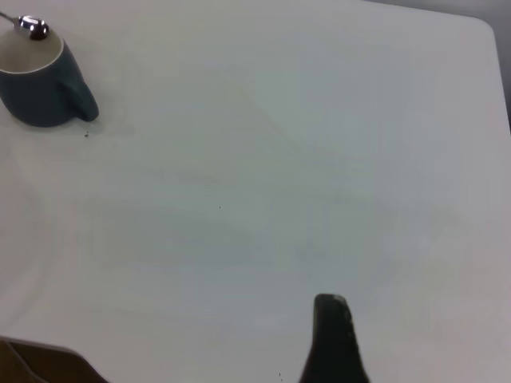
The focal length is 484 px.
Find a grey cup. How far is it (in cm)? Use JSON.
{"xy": [35, 92], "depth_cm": 52.7}
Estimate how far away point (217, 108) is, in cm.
61.2
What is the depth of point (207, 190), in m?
0.55
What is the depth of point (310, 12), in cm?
71.6
